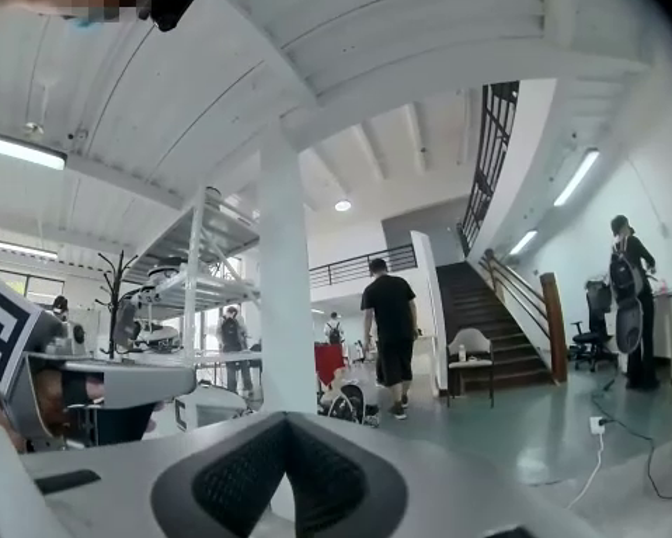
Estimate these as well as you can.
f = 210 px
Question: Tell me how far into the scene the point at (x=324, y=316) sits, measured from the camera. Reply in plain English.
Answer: The distance between the lens and the point at (x=324, y=316) is 6.95m.

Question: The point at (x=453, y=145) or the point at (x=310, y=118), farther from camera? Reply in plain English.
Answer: Ranking the point at (x=453, y=145) and the point at (x=310, y=118) by depth, the farther comes out as the point at (x=453, y=145).

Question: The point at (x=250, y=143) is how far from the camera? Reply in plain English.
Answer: The distance between the lens and the point at (x=250, y=143) is 1.58m.

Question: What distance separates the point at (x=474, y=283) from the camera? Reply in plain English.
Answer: The camera is separated from the point at (x=474, y=283) by 4.09m.

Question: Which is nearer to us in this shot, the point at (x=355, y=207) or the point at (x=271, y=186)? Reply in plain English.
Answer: Between the point at (x=355, y=207) and the point at (x=271, y=186), the one more in the foreground is the point at (x=271, y=186).

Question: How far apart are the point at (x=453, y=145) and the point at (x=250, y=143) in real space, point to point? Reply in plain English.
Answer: The point at (x=250, y=143) lies at a distance from the point at (x=453, y=145) of about 5.68m.

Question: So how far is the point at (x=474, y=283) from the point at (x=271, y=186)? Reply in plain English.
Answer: The point at (x=474, y=283) and the point at (x=271, y=186) are 4.31m apart.

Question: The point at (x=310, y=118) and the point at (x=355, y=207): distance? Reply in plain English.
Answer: A straight line from the point at (x=310, y=118) to the point at (x=355, y=207) would be 5.49m long.

